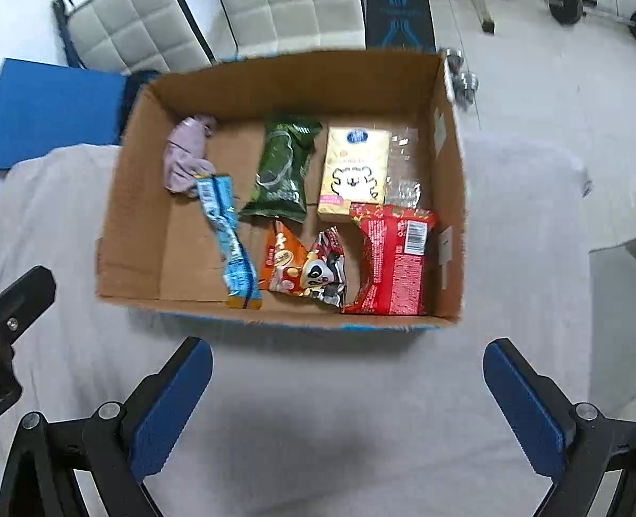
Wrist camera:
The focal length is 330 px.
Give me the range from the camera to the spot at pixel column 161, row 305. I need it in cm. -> 27.3
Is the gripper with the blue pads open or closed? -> Open
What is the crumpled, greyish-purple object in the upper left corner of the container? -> A piece of cloth
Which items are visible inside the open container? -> Several snack packets, a small yellow box, a crumpled cloth and a clear plastic item
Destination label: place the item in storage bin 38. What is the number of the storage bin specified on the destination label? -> 38
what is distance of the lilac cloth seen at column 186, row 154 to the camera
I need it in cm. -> 35.0
